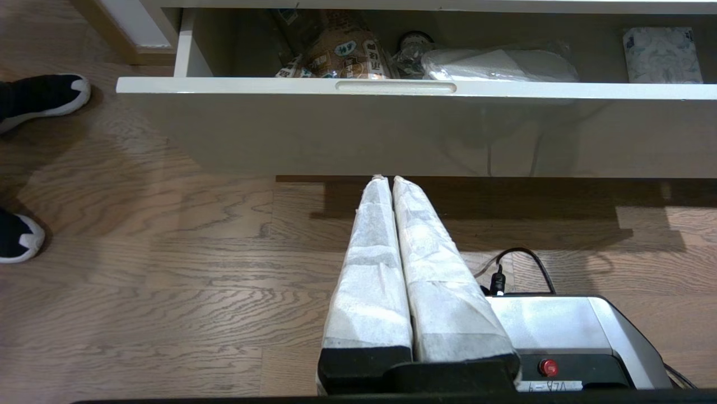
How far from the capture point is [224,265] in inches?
36.90

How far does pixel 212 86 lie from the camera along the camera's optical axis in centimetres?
37.5

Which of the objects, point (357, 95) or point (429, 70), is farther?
point (429, 70)

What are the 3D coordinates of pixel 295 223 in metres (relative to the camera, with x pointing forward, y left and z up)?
(0.970, 0.170, -0.042)

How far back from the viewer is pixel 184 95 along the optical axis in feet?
1.23

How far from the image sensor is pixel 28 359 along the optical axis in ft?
2.88

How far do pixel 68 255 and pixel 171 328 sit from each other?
344mm

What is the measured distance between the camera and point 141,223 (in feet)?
3.15

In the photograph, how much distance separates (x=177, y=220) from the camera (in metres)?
0.96

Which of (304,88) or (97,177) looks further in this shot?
(97,177)

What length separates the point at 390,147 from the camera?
499 mm

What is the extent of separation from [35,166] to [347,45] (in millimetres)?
1014

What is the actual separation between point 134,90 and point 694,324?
1.27 metres

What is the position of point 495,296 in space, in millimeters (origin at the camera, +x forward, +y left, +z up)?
(682, -255, -167)

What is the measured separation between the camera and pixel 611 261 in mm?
950

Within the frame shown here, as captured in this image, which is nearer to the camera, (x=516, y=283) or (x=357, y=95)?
(x=357, y=95)

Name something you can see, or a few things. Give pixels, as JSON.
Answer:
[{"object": "small dark ring", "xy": [414, 40]}]

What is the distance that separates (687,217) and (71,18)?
1.90m
